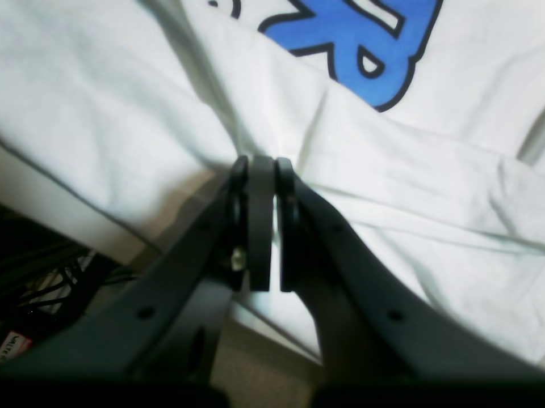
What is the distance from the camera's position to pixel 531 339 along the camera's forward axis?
0.580 ft

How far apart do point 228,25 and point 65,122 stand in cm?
7.1

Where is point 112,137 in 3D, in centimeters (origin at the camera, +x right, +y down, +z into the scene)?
(-6.2, -2.5, 11.9)

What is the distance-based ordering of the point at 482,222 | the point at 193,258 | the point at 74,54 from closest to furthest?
the point at 193,258
the point at 74,54
the point at 482,222

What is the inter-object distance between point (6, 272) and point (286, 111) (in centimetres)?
30.8

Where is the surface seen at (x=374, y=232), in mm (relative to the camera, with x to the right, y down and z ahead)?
(48, 13, 146)

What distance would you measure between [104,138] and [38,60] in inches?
1.37

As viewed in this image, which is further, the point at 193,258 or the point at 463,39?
the point at 463,39

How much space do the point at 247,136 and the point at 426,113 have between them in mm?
96

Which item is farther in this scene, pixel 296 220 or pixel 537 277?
pixel 537 277

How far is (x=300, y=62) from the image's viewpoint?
0.419 feet

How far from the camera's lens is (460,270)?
0.16 m

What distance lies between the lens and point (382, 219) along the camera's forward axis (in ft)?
0.48

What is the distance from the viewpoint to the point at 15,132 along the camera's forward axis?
0.362 ft

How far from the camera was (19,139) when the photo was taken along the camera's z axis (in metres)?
0.11

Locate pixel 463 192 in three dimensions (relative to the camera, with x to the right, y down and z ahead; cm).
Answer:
(9.6, -0.6, 15.7)

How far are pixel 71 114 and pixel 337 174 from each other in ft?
0.35

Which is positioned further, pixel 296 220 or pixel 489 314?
pixel 489 314

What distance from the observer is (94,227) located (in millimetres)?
119

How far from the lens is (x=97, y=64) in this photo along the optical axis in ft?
0.38

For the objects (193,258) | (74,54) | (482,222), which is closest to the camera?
(193,258)

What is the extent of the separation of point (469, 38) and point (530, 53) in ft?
0.15

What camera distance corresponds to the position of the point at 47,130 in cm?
11.3
